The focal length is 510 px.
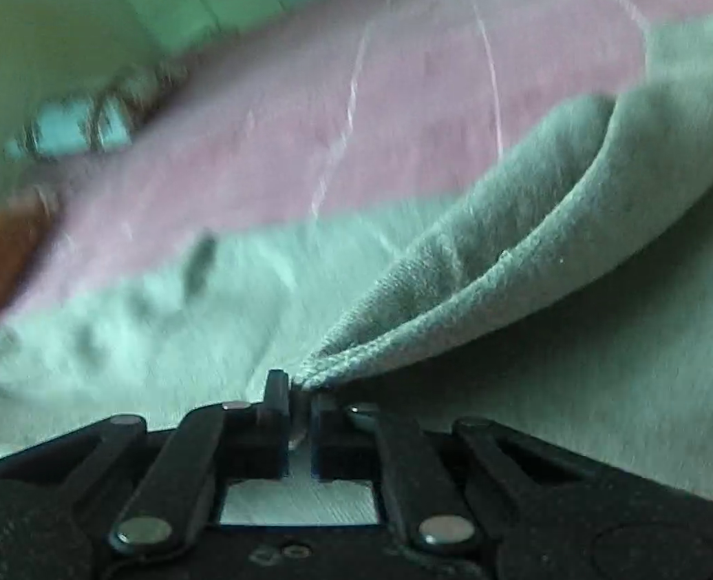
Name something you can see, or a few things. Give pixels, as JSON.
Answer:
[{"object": "pants", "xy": [619, 317]}]

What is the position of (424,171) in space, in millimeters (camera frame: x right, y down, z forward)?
(52, -88, 377)

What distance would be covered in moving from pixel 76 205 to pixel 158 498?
0.90m

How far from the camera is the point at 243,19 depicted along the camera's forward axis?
181.1cm

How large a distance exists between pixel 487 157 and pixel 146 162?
1.983ft

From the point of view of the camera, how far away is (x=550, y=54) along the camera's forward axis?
0.41m

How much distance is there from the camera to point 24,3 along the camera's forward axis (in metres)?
1.23

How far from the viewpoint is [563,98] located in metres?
0.35

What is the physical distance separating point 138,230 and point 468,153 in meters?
0.41

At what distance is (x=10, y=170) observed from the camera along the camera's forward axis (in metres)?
1.16

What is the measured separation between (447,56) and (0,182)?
4.014 feet

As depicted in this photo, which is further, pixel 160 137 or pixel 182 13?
pixel 182 13

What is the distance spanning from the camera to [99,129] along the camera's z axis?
964 millimetres

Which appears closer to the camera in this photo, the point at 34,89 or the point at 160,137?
the point at 160,137

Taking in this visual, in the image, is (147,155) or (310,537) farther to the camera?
(147,155)

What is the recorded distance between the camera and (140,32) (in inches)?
70.39

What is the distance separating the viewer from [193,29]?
6.067ft

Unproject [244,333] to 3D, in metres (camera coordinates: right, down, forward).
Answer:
(-0.065, 0.026, 0.296)
